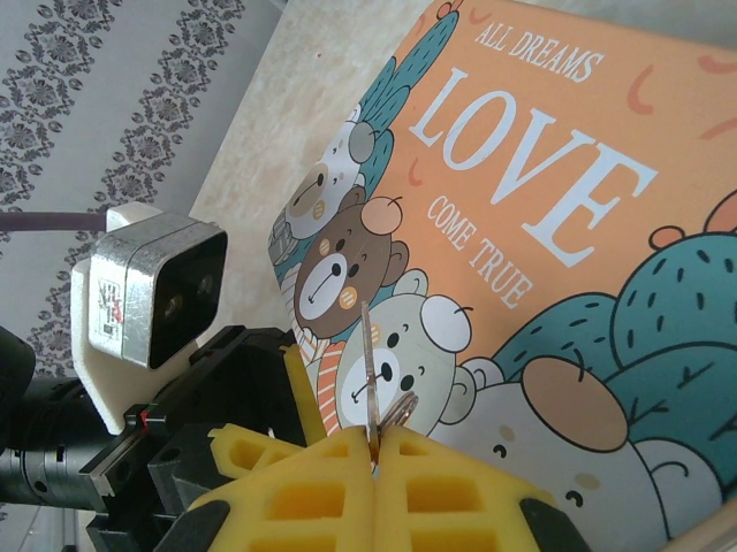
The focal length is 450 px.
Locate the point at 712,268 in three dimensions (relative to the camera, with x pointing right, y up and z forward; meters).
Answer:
(0.056, 0.002, 0.073)

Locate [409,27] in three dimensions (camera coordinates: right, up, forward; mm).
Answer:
(30, 189, 334)

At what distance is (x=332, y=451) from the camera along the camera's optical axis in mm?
80

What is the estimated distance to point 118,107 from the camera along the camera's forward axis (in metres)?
0.60

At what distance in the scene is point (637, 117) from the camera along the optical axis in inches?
3.69

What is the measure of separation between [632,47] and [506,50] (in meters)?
0.04

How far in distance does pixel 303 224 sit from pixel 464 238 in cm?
8.8

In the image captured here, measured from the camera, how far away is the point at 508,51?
0.429 ft

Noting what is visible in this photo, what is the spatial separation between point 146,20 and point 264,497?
2.327 feet

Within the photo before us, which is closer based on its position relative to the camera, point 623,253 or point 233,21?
point 623,253

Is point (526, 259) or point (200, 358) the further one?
point (200, 358)

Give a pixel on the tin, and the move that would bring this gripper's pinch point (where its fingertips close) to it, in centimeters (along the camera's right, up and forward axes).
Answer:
(645, 288), offset (4.9, 3.4, -1.3)

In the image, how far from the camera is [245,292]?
1.267 ft

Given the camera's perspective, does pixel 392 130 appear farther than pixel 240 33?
No

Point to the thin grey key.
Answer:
(369,367)

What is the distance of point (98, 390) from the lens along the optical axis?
15.5 centimetres

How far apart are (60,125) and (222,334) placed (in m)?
0.54

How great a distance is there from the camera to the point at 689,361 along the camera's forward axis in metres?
0.07

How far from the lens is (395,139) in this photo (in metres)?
0.16
